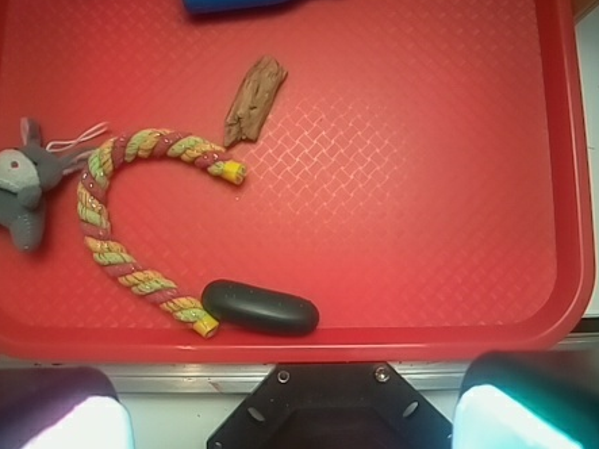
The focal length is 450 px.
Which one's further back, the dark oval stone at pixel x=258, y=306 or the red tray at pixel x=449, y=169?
The red tray.

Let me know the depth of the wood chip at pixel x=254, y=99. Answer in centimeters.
29.0 cm.

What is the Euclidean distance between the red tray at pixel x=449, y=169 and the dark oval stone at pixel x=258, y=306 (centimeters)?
15.4 cm.

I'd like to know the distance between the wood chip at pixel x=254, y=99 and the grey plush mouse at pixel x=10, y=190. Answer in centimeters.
16.3 cm.

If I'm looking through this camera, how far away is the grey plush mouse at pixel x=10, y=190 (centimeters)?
26.0 cm.

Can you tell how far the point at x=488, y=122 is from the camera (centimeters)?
30.3 cm.

